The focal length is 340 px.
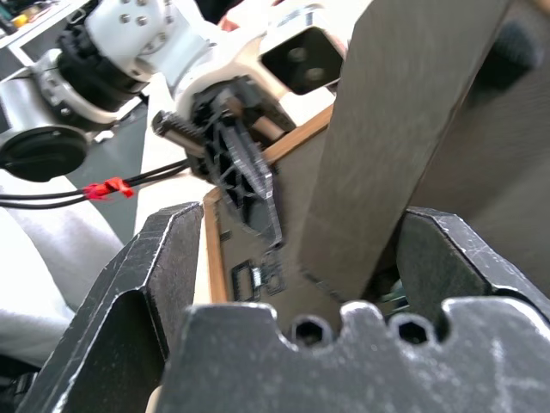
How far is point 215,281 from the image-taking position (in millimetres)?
210

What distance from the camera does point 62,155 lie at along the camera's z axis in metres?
0.263

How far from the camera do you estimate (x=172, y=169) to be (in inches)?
15.58

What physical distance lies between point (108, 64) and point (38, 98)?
0.228 feet

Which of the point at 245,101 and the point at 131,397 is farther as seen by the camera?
the point at 245,101

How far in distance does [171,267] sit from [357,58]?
0.245 feet

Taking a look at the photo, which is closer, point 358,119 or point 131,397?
point 131,397

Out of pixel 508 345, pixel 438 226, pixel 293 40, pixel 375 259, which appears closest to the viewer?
pixel 508 345

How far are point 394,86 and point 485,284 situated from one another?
5.4 cm

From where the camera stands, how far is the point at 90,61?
0.720 feet

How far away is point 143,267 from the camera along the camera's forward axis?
0.208ft

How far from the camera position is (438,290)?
7.5cm

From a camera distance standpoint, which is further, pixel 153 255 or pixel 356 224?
pixel 356 224

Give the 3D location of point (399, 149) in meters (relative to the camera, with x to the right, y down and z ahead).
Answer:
(0.035, -0.015, 0.092)

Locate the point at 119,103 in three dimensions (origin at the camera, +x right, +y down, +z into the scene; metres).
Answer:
(-0.113, -0.077, 0.252)

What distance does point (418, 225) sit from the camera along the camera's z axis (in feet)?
0.273

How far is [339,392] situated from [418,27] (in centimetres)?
8.2

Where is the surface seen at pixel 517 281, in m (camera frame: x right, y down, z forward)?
(0.044, 0.014, 0.060)

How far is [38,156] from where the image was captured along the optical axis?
25.4cm

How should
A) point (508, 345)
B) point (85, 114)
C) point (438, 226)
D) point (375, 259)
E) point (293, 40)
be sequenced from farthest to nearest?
1. point (85, 114)
2. point (293, 40)
3. point (375, 259)
4. point (438, 226)
5. point (508, 345)

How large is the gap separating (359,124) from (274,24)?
0.092m

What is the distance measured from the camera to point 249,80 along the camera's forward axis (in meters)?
0.182

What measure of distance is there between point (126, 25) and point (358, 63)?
167mm
